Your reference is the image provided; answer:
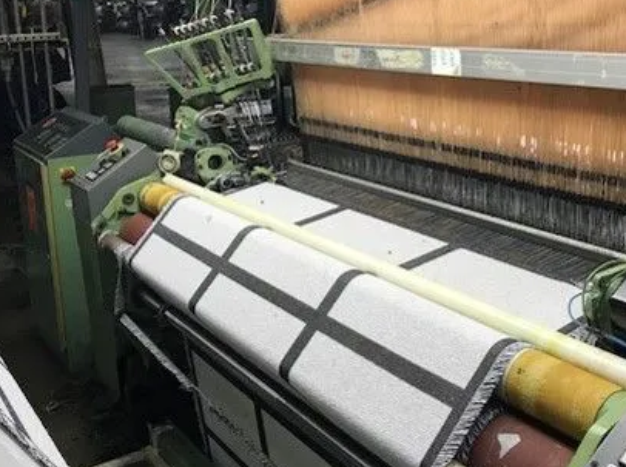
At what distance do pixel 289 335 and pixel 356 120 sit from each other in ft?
2.70

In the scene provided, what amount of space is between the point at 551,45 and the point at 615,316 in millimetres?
605

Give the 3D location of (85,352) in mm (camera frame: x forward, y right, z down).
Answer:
(4002, -1104, 574)

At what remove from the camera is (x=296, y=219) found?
2.16 m

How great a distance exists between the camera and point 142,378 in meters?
3.26

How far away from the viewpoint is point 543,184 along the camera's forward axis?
5.69 ft

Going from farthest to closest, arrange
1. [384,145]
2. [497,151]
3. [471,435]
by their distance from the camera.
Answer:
[384,145], [497,151], [471,435]

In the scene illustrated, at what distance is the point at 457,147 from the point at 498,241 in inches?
10.6

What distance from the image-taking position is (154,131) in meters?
3.10

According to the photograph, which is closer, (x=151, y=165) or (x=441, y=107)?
(x=441, y=107)

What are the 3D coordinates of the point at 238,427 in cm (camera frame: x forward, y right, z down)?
(236, -21, 56)

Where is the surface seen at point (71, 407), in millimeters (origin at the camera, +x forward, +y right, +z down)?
(3679, -1070, 771)

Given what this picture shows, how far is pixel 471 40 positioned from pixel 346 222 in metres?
0.59

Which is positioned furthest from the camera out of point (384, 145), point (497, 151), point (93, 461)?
point (93, 461)

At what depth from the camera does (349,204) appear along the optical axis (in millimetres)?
2243

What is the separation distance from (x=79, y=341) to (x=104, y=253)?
3.75ft

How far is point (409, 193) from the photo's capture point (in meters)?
2.16

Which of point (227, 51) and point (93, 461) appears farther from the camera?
point (93, 461)

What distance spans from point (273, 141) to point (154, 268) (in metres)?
0.74

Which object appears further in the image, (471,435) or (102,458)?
(102,458)

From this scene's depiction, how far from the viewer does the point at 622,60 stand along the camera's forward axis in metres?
1.38

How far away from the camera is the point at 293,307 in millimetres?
1731

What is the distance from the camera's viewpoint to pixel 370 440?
4.62 ft
